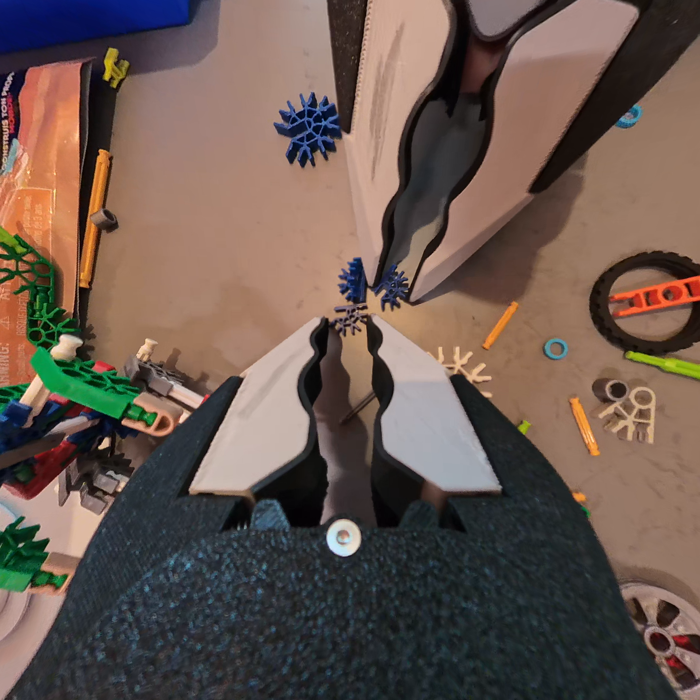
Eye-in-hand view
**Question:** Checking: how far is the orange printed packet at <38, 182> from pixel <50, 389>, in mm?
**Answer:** 165 mm

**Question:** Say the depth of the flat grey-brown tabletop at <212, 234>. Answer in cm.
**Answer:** 17.2 cm

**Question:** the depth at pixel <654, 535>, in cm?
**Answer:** 12.7 cm

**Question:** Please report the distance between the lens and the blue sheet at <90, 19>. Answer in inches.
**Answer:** 7.1 in

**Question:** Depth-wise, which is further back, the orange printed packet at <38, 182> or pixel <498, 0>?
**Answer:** The orange printed packet at <38, 182>

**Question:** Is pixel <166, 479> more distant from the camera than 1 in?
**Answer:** Yes

